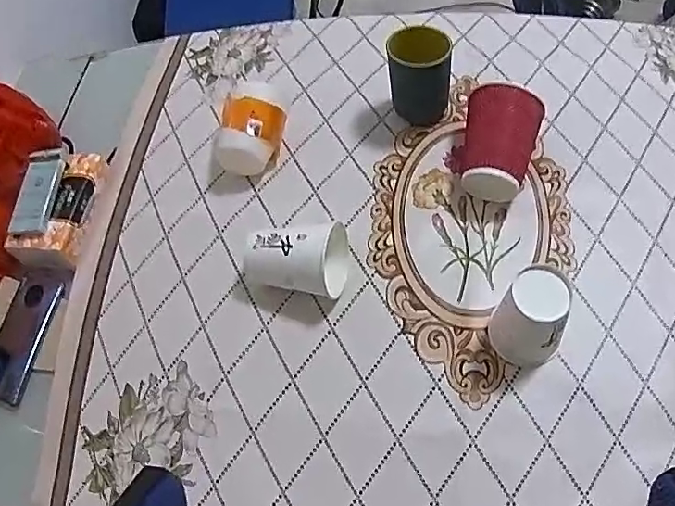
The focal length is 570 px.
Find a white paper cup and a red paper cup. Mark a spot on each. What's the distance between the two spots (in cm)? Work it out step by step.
White paper cup: pixel (528, 313), depth ≈ 45.5 cm
Red paper cup: pixel (498, 139), depth ≈ 55.7 cm
Difference across the image ≈ 17.5 cm
Depth difference = 55.7 - 45.5 = 10.2 cm
Total distance = √(difference across the image² + depth difference²) = √(17.5² + 10.2²) = 20.3 cm
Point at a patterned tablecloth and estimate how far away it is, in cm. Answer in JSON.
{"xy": [643, 248], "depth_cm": 57.4}
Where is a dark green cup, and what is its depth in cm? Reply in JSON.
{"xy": [418, 71], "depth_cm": 55.9}
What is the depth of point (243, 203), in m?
0.606
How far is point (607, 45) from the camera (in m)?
0.703
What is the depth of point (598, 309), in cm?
54.6
